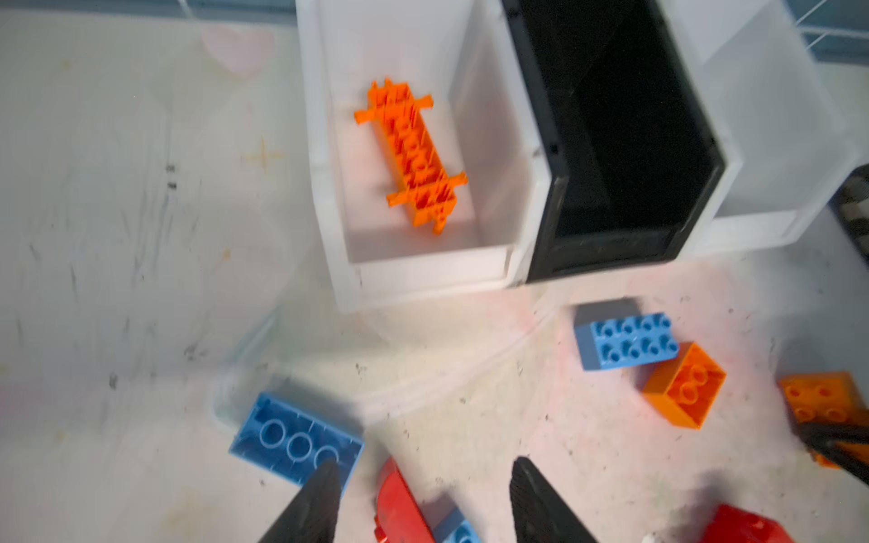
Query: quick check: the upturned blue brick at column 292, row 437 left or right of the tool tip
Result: left
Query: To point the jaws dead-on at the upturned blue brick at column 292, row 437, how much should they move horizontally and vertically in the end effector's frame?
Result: left 72 millimeters, down 53 millimeters
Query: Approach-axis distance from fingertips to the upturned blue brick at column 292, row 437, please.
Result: 52 millimeters
